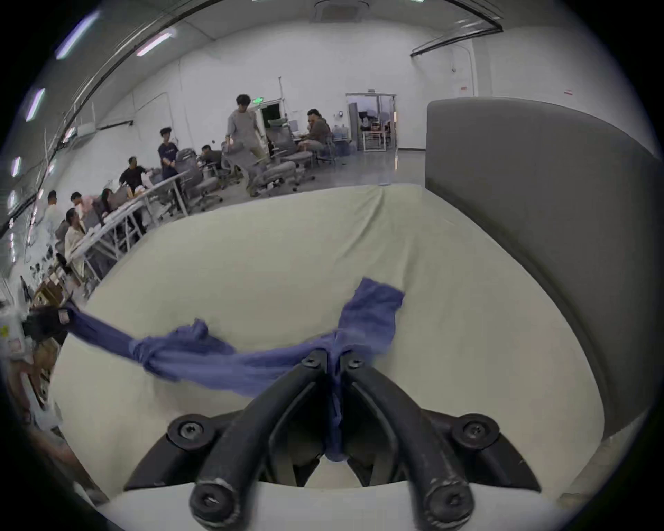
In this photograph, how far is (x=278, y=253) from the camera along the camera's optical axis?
0.598 m

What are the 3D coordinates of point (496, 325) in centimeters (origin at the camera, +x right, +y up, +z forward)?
(35.0, -12.8, 31.1)

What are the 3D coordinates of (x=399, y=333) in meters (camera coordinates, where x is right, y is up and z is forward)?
(0.129, -0.128, 0.344)

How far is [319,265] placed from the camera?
530 millimetres

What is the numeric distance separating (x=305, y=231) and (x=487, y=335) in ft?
2.055

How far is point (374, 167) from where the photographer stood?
12.540 ft

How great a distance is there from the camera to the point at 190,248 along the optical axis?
71.0cm

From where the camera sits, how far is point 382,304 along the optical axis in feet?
1.287

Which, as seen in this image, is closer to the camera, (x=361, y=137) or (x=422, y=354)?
(x=422, y=354)

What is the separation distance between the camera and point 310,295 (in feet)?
1.466

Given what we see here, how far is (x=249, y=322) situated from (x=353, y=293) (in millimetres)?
243

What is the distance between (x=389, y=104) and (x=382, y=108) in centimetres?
31.8

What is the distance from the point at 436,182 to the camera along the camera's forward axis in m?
0.893

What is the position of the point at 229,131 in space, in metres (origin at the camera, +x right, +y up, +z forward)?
(-1.424, 1.877, 2.082)

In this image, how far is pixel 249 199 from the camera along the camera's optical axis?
279.9 centimetres

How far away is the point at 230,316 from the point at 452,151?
1.055 m

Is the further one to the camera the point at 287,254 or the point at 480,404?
the point at 287,254

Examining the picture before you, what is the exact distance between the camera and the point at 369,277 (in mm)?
471

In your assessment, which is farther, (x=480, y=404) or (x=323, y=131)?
(x=323, y=131)

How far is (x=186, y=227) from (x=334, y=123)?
20.460 ft

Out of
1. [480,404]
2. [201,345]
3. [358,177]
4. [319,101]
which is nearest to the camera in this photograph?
[480,404]

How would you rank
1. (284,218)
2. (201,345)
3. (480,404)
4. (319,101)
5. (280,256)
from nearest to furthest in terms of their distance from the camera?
1. (480,404)
2. (201,345)
3. (280,256)
4. (284,218)
5. (319,101)

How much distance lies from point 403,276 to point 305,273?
0.816 ft
